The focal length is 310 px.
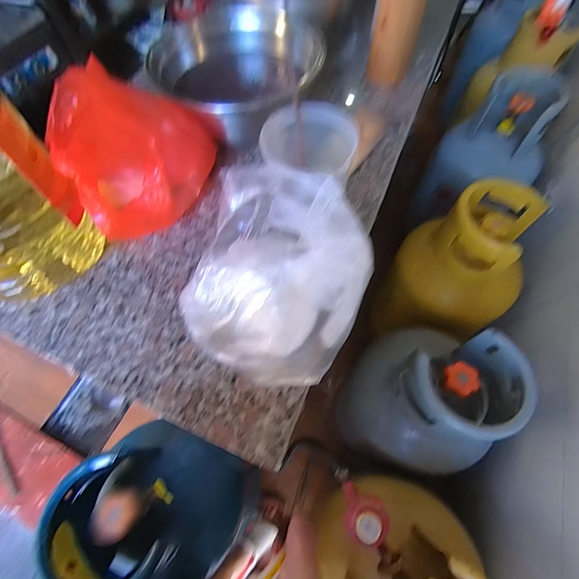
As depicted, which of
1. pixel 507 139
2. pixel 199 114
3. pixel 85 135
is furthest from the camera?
pixel 507 139

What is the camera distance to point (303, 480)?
26.82 inches

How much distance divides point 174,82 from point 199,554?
84.1cm

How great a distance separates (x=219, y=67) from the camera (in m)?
0.599

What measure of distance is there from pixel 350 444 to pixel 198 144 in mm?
709

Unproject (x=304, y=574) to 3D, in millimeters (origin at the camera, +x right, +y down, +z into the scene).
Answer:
(19, 364, 400)

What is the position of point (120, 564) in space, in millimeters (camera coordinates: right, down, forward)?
(-288, 469, 534)

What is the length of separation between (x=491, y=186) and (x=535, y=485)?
61.2 cm

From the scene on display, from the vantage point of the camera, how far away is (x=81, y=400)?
117.0 centimetres

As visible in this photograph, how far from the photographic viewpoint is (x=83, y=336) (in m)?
0.423

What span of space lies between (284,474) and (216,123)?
99.5cm

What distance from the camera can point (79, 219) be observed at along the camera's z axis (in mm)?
412

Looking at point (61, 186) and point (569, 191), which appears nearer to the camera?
point (61, 186)

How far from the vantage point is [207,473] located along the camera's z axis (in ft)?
1.991

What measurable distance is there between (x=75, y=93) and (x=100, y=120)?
0.152 ft

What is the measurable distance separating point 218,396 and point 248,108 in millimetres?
436

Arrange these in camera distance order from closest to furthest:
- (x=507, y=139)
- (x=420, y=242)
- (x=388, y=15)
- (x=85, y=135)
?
(x=85, y=135)
(x=388, y=15)
(x=420, y=242)
(x=507, y=139)

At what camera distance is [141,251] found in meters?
0.484

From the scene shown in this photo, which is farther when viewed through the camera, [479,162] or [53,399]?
[53,399]

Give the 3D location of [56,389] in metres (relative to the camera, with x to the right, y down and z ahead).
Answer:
(-0.868, 0.374, 1.168)

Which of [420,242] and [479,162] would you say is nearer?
[420,242]

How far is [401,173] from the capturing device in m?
1.959

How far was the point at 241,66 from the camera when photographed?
586 mm
